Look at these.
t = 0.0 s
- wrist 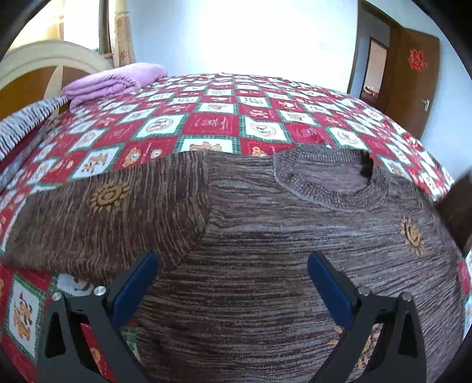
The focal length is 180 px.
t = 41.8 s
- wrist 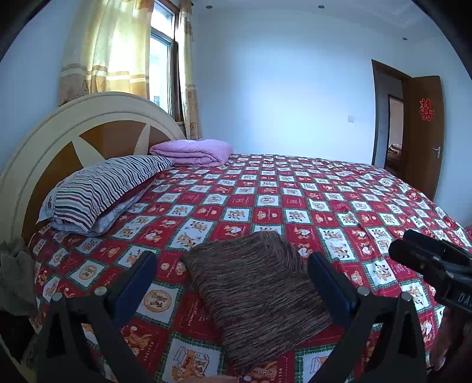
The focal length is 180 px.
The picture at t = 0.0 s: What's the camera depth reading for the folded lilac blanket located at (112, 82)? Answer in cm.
54.9
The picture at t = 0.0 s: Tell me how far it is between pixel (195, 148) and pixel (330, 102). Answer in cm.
61.4
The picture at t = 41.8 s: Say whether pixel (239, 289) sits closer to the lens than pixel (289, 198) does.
Yes
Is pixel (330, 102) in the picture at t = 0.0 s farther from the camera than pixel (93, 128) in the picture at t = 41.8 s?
No
